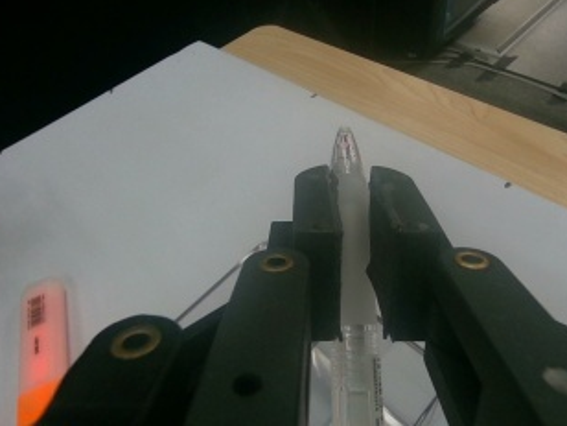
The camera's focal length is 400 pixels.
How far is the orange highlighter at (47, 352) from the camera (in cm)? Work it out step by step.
Real size ≈ 2.7 cm
Edges: (21, 351), (67, 353)
Apparent size = √((67 - 21)² + (353 - 351)²) = 46 px
Distance from the camera = focal length × real size / apparent size = 400 × 2.7 / 46 = 23.5 cm
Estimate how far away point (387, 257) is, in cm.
8.2
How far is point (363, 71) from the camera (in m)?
0.455
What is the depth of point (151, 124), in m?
0.400
